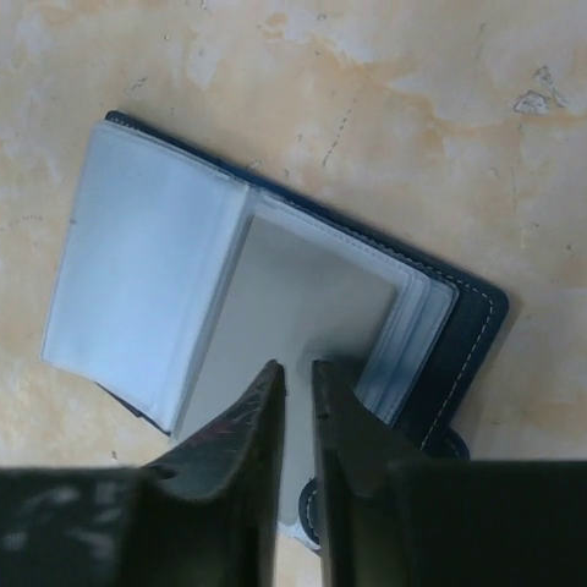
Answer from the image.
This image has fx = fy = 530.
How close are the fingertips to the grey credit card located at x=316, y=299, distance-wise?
roughly 2.1 centimeters
